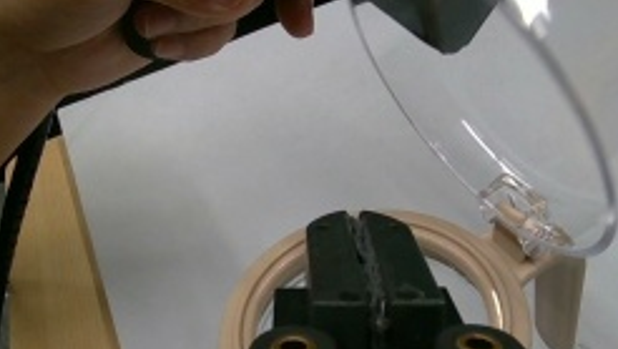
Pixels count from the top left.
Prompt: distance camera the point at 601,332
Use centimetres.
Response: Roughly 21.8 centimetres.

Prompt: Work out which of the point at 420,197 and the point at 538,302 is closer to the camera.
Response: The point at 538,302.

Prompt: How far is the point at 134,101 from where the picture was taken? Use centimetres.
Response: Roughly 44.0 centimetres.

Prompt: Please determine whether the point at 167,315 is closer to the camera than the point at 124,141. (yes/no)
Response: Yes.

